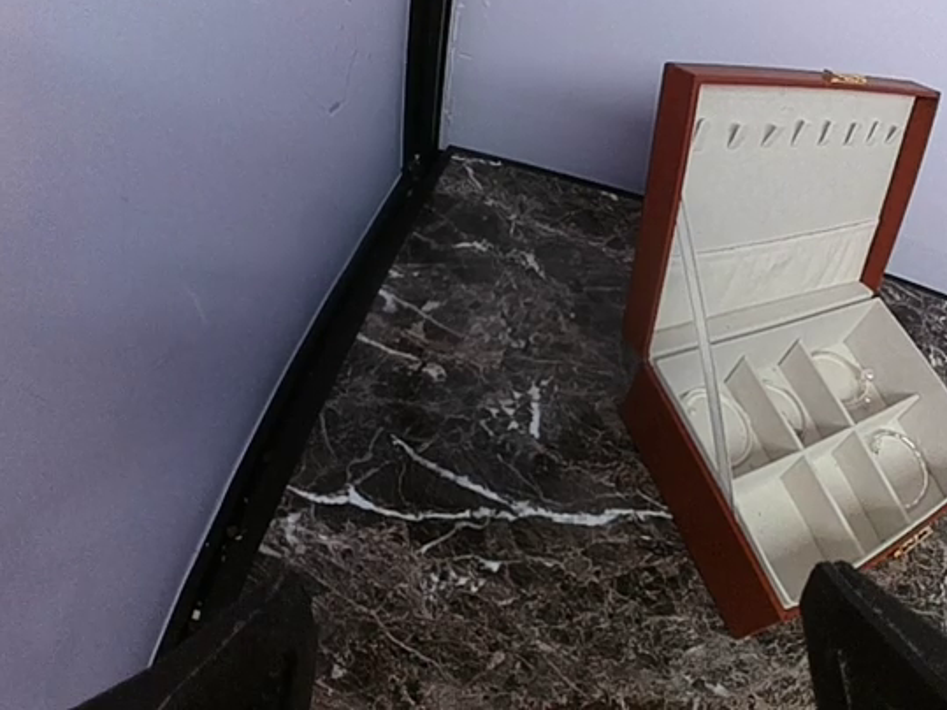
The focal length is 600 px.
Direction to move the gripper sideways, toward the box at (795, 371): right.
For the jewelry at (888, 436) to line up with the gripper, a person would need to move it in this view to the left.
